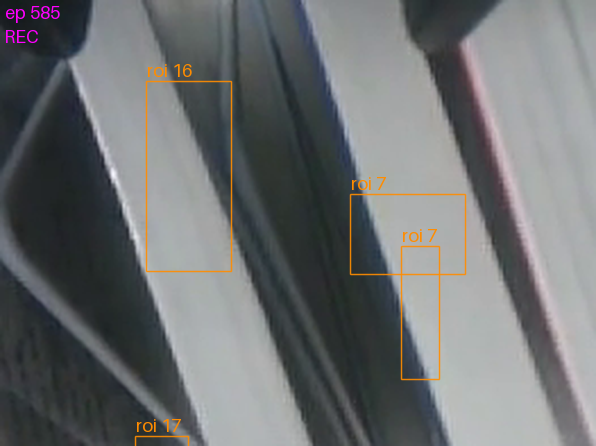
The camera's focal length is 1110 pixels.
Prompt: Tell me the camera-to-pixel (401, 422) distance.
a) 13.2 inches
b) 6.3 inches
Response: a) 13.2 inches

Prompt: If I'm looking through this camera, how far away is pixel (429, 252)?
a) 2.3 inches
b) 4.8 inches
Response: b) 4.8 inches

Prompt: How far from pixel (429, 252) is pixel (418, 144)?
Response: 0.5 inches

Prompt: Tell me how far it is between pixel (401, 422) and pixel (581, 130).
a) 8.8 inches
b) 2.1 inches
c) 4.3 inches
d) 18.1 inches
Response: a) 8.8 inches

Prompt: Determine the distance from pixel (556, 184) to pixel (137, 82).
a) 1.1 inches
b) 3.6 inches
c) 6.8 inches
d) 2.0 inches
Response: d) 2.0 inches

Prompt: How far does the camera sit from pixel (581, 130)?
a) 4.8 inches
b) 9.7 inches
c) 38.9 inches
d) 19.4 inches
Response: a) 4.8 inches

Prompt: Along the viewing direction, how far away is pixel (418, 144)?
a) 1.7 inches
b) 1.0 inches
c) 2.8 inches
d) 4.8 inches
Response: d) 4.8 inches

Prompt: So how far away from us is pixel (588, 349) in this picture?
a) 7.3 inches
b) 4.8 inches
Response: b) 4.8 inches

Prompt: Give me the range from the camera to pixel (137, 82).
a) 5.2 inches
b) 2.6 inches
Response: a) 5.2 inches

